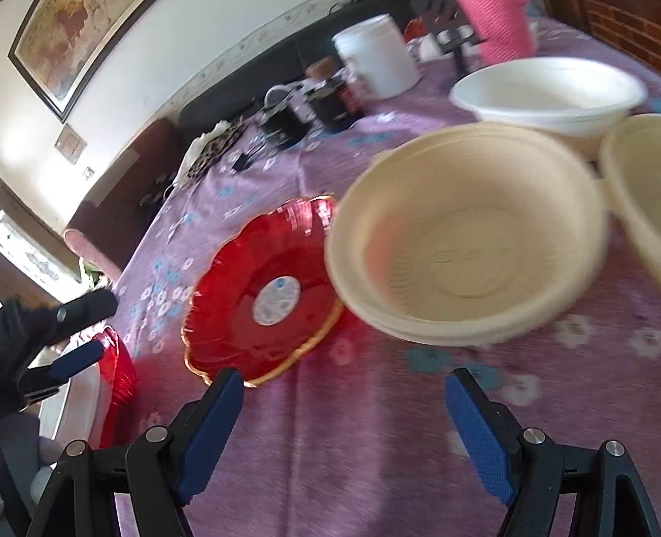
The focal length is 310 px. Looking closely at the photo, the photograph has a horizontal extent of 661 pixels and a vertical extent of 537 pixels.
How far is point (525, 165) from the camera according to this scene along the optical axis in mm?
149

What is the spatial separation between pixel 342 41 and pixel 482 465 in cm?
43.2

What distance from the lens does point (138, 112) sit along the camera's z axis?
1594mm

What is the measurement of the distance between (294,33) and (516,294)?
159.1cm

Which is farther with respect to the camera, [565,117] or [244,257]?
[244,257]

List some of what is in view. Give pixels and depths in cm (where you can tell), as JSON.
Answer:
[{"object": "bottle", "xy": [496, 23]}, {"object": "tabletop", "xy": [374, 495], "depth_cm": 11.9}]

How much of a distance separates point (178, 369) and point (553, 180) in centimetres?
31.9

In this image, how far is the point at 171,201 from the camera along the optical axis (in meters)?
0.588

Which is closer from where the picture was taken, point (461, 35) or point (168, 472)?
point (168, 472)

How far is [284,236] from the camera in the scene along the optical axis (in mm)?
266

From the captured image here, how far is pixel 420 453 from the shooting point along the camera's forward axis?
123 mm

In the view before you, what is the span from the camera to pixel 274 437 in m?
0.165

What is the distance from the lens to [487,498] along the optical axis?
0.094 metres

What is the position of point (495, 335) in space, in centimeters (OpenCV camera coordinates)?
(5.9, 2.3, 9.7)

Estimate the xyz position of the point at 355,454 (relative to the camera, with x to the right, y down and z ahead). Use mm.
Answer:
(12, 94, 137)

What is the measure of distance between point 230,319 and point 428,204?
6.99 inches

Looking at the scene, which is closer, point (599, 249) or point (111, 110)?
point (599, 249)

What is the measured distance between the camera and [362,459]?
13.4cm
